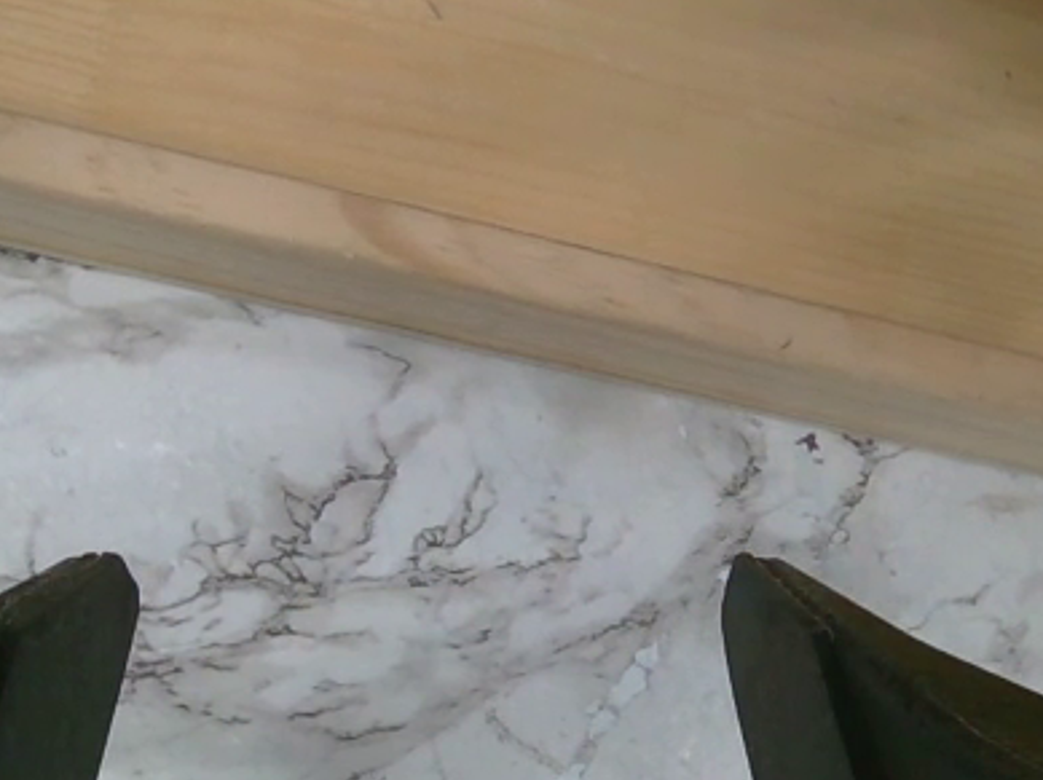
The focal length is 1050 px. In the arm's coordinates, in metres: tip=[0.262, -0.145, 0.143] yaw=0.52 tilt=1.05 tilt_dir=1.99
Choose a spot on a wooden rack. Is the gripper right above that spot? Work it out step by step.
Wooden rack: at (789, 103)
Spot straight below the gripper: (362, 603)
Error right in the picture ≈ 0.123 m
Error up in the picture ≈ 0.145 m
Picture right, in the arm's axes = (cos(yaw), sin(yaw)) = (cos(0.52), sin(0.52)) = (0.868, 0.497)
Picture up, in the arm's axes = (-sin(yaw), cos(yaw)) = (-0.497, 0.868)
Move = error right * picture right + error up * picture up = 0.123 * (0.868, 0.497) + 0.145 * (-0.497, 0.868) = (0.035, 0.187) m
New position = tip + move = (0.262, -0.145) + (0.035, 0.187) = (0.297, 0.042) m
Distance to move = sqrt(0.035^2 + 0.187^2) = 0.190 m
Lined up (within 0.02 m)? 0.190 >= 0.02, so no
